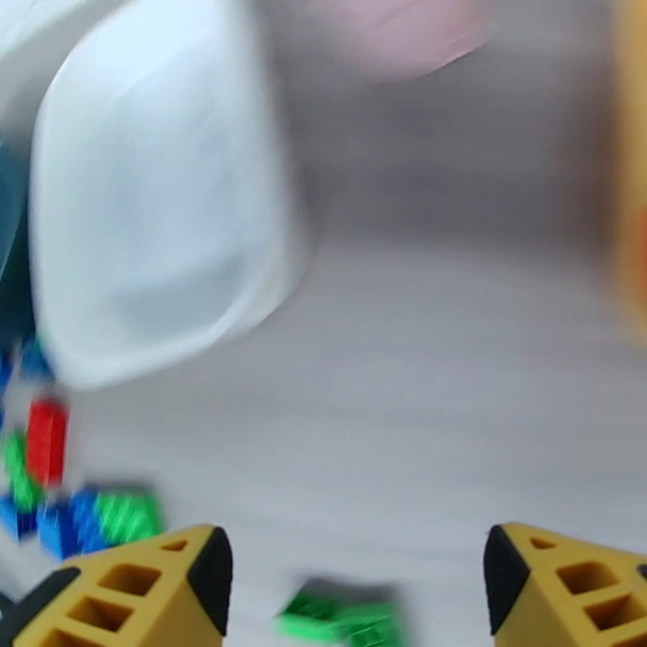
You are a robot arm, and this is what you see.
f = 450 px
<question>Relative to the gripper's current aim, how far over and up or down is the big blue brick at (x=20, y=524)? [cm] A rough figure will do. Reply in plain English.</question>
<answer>To aim the arm at the big blue brick at (x=20, y=524), jog it 32 centimetres to the left and 20 centimetres down.</answer>
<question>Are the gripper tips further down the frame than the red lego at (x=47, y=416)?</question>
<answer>Yes.</answer>
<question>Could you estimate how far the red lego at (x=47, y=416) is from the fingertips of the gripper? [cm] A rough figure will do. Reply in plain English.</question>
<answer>The red lego at (x=47, y=416) is located 30 centimetres from the end effector's fingertips.</answer>
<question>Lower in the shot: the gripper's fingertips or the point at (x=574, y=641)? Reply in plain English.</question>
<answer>The point at (x=574, y=641) is lower in the shot.</answer>
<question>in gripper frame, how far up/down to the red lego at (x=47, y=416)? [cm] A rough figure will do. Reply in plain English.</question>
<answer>In the gripper frame, the vertical correction needed to align with the red lego at (x=47, y=416) is 10 centimetres down.</answer>
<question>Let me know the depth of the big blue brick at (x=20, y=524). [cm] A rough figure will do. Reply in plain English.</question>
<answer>Looking through the camera, the big blue brick at (x=20, y=524) is about 27 centimetres away.</answer>
